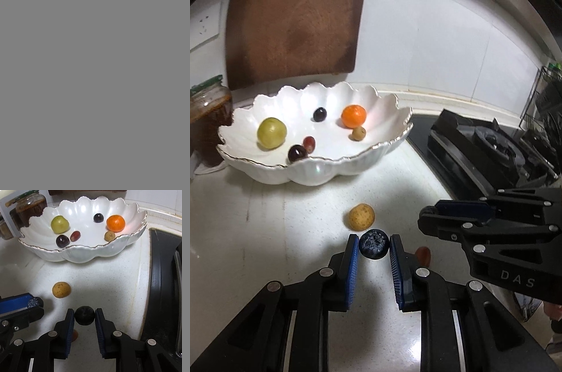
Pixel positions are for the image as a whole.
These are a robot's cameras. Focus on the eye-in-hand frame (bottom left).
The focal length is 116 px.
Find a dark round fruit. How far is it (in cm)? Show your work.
Position in the image: (84, 315)
Endpoints: (84, 305), (84, 325)
Apparent size = 325 - 305 = 20 px
Physical size ~ 2.2 cm
Distance = focal length * physical size / apparent size = 116 * 2.2 / 20 = 12.8 cm
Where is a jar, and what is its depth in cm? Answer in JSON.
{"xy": [31, 206], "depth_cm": 25.7}
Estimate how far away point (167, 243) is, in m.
0.213
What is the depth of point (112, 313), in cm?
15.1
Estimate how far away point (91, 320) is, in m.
0.119
